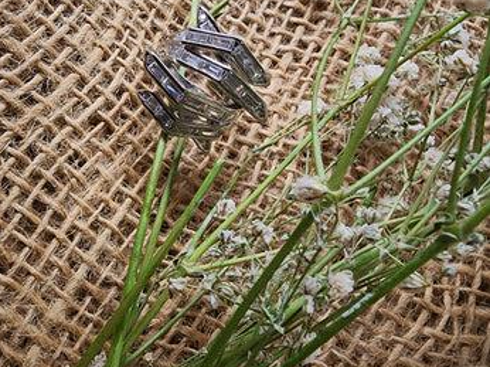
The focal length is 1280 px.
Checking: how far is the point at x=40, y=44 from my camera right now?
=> 23.5 centimetres
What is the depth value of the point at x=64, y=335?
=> 22.4 centimetres
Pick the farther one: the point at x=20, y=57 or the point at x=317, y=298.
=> the point at x=20, y=57
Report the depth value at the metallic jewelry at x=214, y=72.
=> 23.4 centimetres
